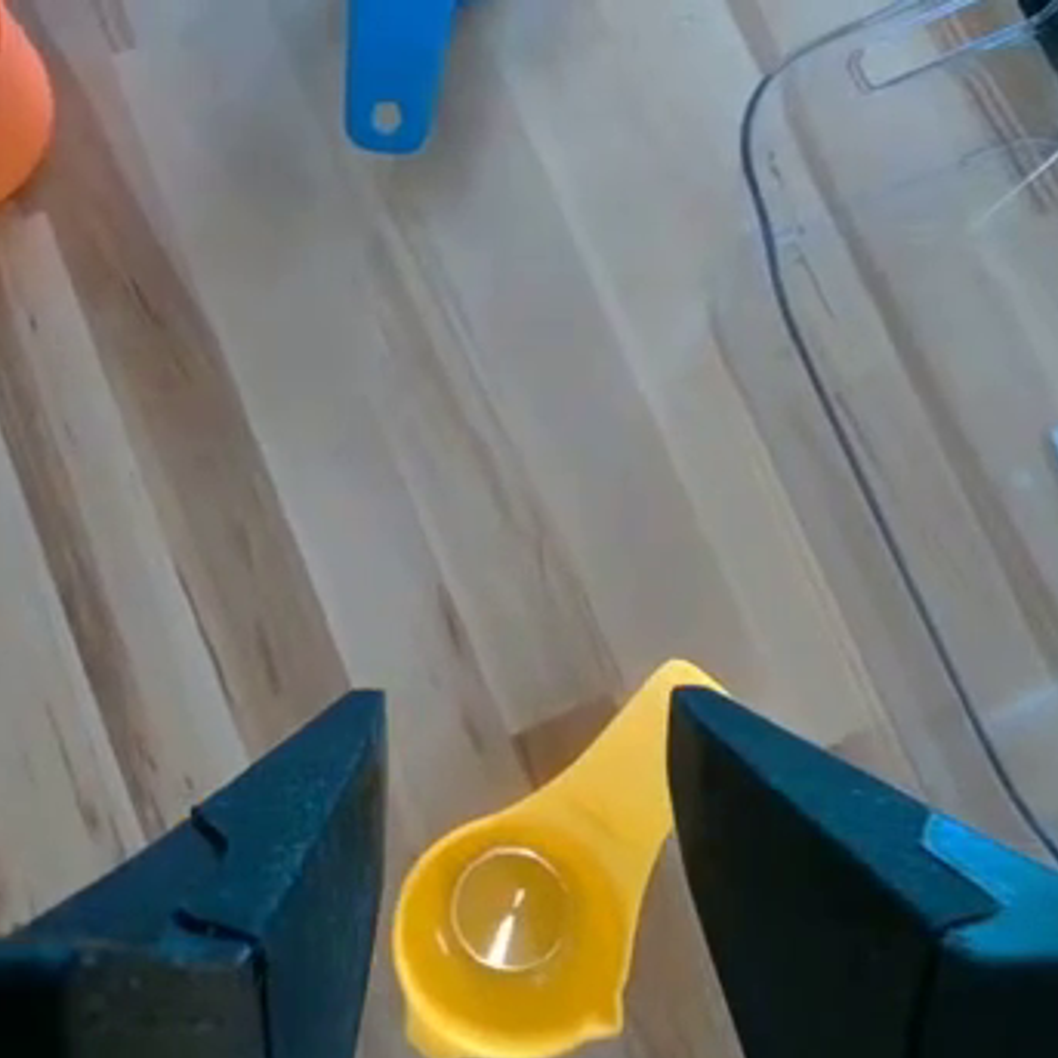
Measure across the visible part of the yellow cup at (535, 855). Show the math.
Physical size ≈ 6.0 cm
Opposite edges: (453, 831), (646, 887)
Apparent size = √((646 - 453)² + (887 - 831)²) = 201 px
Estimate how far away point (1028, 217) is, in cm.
35.3
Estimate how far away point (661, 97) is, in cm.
36.8
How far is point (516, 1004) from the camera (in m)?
0.320
